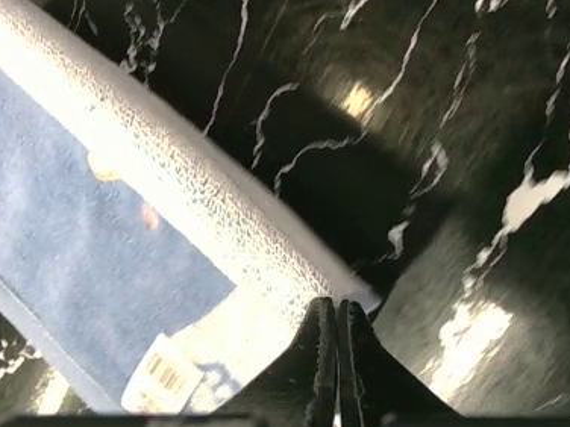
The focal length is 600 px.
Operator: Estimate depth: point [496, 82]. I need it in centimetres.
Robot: It's about 21.1 centimeters away.
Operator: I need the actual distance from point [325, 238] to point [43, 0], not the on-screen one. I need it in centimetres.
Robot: Roughly 19.0 centimeters in a straight line.
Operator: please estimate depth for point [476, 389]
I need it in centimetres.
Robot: I'd say 22.6 centimeters.
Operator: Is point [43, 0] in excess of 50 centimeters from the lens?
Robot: No
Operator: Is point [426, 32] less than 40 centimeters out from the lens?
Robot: Yes
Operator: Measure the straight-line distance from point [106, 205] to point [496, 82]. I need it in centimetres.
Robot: That's roughly 18.9 centimeters.
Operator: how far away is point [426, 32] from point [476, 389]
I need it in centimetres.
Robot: Looks like 14.0 centimeters.
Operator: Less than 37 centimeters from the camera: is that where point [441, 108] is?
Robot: Yes
